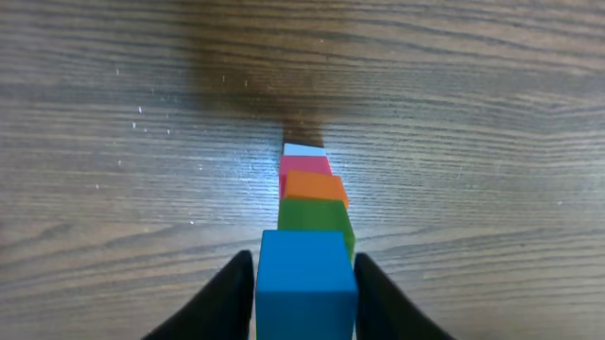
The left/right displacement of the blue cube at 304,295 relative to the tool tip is 0.1 cm to the right.
